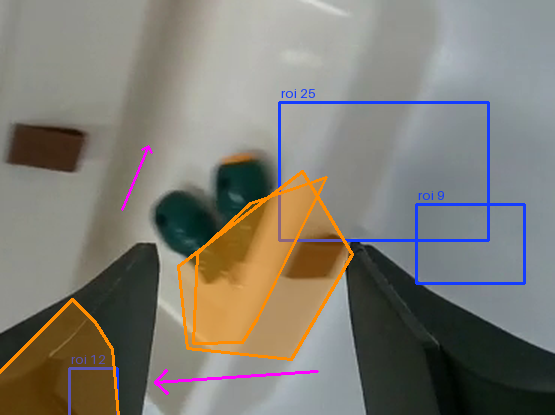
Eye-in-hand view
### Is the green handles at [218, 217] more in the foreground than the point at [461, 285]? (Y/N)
N

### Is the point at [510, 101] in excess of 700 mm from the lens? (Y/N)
N

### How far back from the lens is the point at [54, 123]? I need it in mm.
286 mm

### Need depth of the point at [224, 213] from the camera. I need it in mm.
345 mm

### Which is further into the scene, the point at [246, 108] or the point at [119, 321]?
the point at [246, 108]

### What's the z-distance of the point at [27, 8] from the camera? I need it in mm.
249 mm

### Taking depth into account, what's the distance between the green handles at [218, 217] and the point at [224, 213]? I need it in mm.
28 mm

